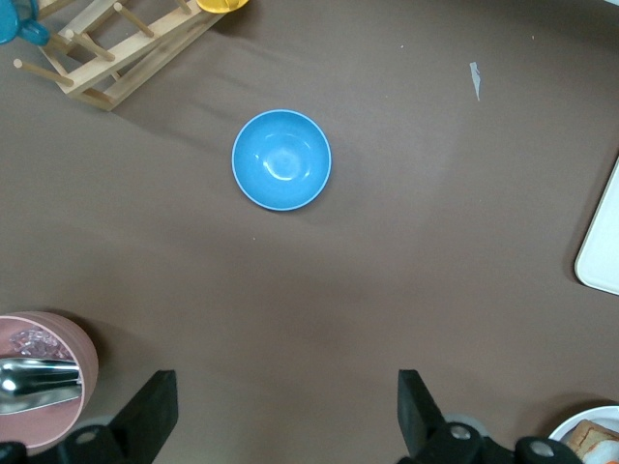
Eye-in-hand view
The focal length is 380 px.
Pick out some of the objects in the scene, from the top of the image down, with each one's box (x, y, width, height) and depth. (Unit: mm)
1. wooden mug rack: [14, 0, 210, 111]; 434 mm
2. white paper scrap: [470, 62, 11, 40]; 532 mm
3. blue bowl: [232, 109, 99, 102]; 540 mm
4. metal scoop: [0, 358, 81, 57]; 547 mm
5. bread slice: [567, 420, 52, 40]; 568 mm

